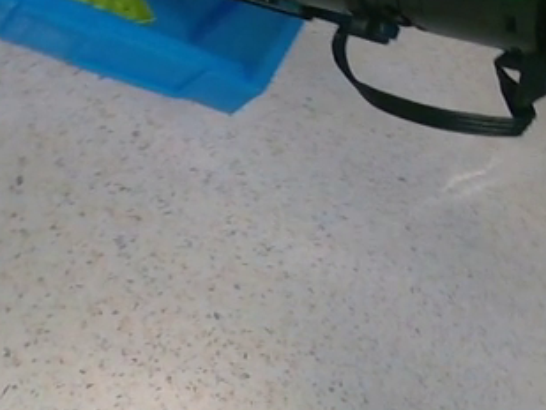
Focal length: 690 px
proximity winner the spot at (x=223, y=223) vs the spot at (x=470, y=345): the spot at (x=223, y=223)
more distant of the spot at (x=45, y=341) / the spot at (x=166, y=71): the spot at (x=166, y=71)
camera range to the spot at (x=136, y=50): 36.3cm
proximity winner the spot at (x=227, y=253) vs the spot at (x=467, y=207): the spot at (x=227, y=253)
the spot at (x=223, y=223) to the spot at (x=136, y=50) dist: 12.1cm
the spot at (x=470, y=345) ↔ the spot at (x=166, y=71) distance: 33.7cm
